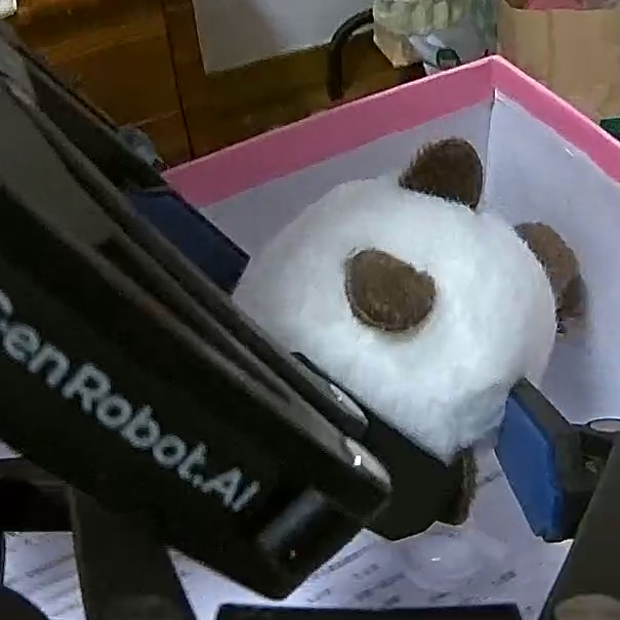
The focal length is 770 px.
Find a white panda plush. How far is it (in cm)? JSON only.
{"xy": [414, 296], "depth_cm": 13.7}
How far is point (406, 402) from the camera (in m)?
0.133
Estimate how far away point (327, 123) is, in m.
0.221
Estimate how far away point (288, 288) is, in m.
0.143
